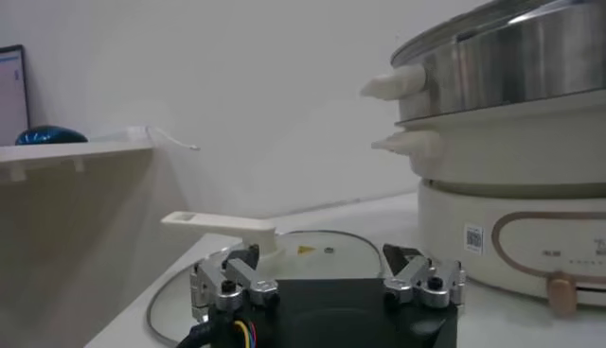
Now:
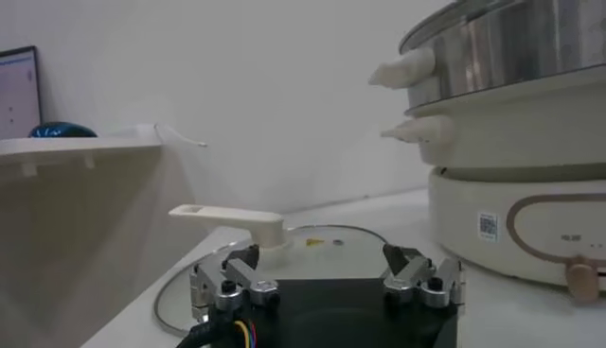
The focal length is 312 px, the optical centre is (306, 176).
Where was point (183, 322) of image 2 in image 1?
[173, 333]
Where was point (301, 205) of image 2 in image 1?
[293, 209]
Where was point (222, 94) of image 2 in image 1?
[215, 97]
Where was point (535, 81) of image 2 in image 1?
[520, 104]
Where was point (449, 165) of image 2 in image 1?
[438, 178]
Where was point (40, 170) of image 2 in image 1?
[29, 175]
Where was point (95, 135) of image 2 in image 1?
[85, 140]
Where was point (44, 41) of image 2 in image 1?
[36, 40]
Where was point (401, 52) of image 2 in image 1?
[393, 64]
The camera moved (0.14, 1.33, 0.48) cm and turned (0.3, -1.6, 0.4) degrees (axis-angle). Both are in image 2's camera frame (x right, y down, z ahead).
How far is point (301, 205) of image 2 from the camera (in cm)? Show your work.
Same point in image 1: (293, 209)
Lens distortion: small
With the camera's turn undone = (293, 209) rotated by (-0.3, 1.6, -0.4) degrees = (302, 211)
Parallax in y = 211 - 205 = 6 px, too small to triangulate
Estimated depth ≈ 70.4 cm
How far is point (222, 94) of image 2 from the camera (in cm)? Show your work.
Same point in image 1: (215, 97)
Lens distortion: small
With the camera's turn undone = (215, 97) rotated by (-0.3, 1.6, -0.4) degrees = (224, 100)
Parallax in y = 100 - 94 = 6 px, too small to triangulate
Estimated depth ≈ 68.3 cm
